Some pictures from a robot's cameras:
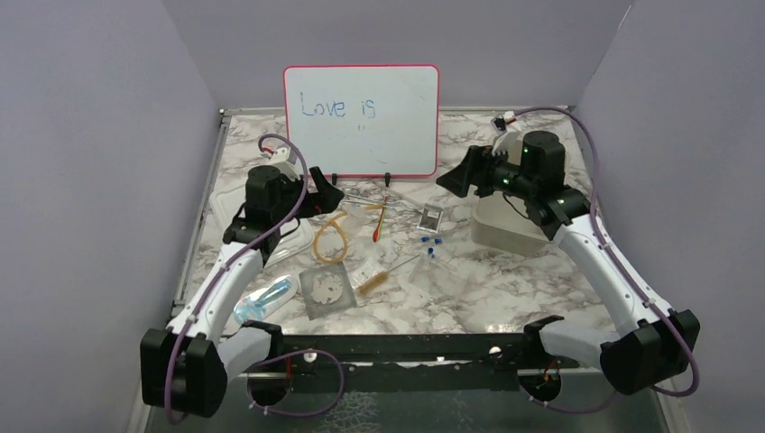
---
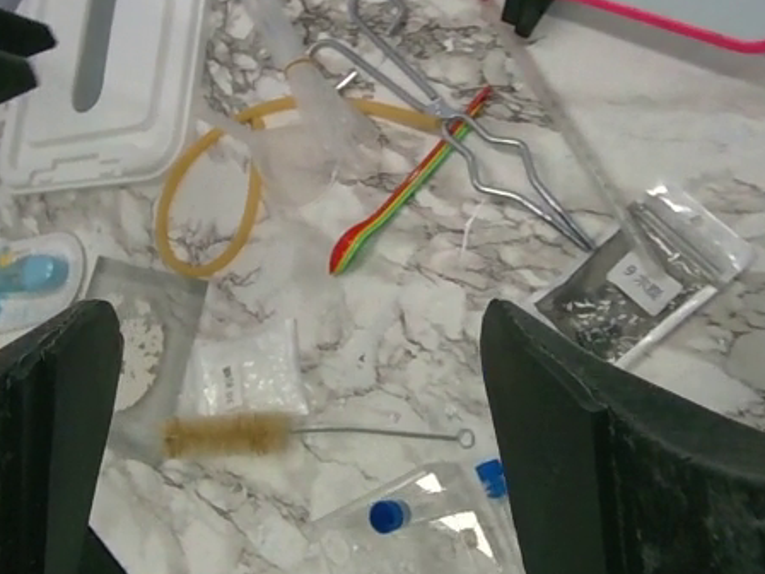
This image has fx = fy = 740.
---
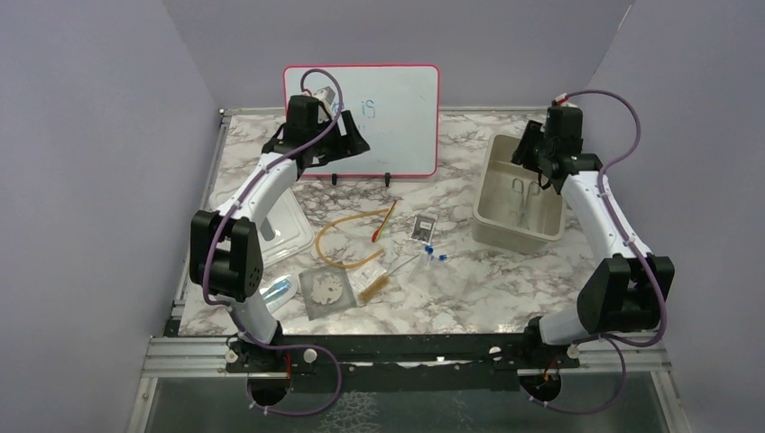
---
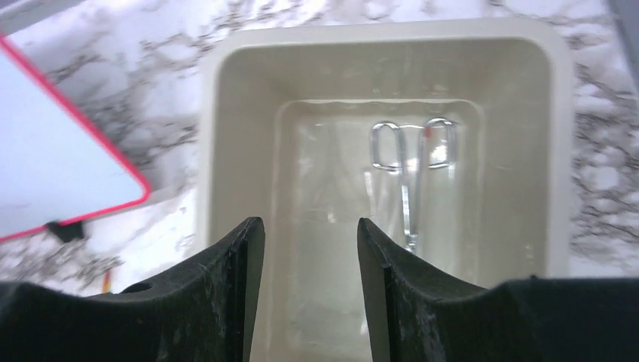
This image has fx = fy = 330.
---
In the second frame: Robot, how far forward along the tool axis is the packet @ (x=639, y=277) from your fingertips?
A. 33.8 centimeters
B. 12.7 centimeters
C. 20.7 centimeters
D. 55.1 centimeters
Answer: B. 12.7 centimeters
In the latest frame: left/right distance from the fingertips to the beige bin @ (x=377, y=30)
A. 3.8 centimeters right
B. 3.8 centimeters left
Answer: A. 3.8 centimeters right
